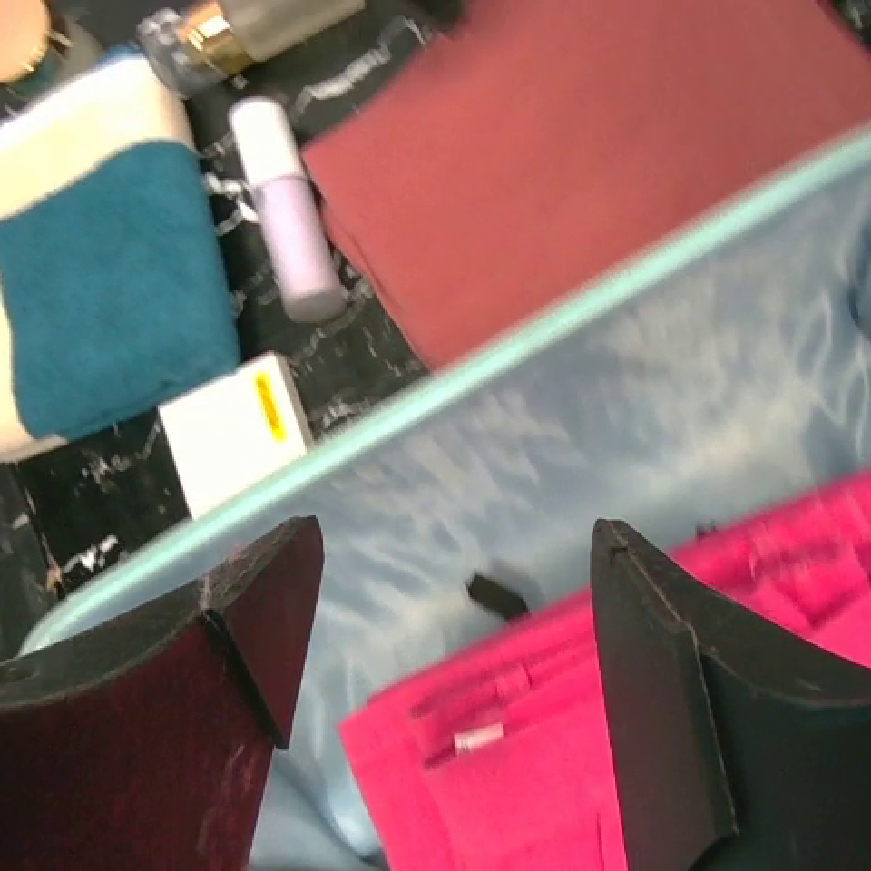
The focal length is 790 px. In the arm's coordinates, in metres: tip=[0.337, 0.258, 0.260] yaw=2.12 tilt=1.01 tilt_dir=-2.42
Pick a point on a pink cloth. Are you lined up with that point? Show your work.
Pink cloth: pixel (583, 117)
Spot straight below the gripper: (590, 536)
Gap right in the image ≈ 0.002 m
Gap up in the image ≈ 0.199 m
Image right, in the arm's axes = (cos(yaw), sin(yaw)) = (cos(2.12), sin(2.12)) = (-0.522, 0.853)
Image up, in the arm's axes = (-sin(yaw), cos(yaw)) = (-0.853, -0.522)
Move = gap right × image right + gap up × image up = 0.002 × (-0.522, 0.853) + 0.199 × (-0.853, -0.522) = (-0.171, -0.102) m
New position = tip + move = (0.337, 0.258) + (-0.171, -0.102) = (0.166, 0.156) m
Distance to move = √((-0.171)² + (-0.102)²) = 0.199 m
Lined up (within 0.02 m)? 0.199 ≥ 0.02, so no
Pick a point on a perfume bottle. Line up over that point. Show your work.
Perfume bottle: pixel (231, 35)
Spot straight below the gripper: (590, 536)
Gap right in the image ≈ -0.184 m
Gap up in the image ≈ 0.266 m
Image right, in the arm's axes = (cos(yaw), sin(yaw)) = (cos(2.12), sin(2.12)) = (-0.522, 0.853)
Image up, in the arm's axes = (-sin(yaw), cos(yaw)) = (-0.853, -0.522)
Move = gap right × image right + gap up × image up = -0.184 × (-0.522, 0.853) + 0.266 × (-0.853, -0.522) = (-0.131, -0.296) m
New position = tip + move = (0.337, 0.258) + (-0.131, -0.296) = (0.206, -0.038) m
Distance to move = √((-0.131)² + (-0.296)²) = 0.324 m
Lined up before moving (within 0.02 m)? 0.324 ≥ 0.02, so no
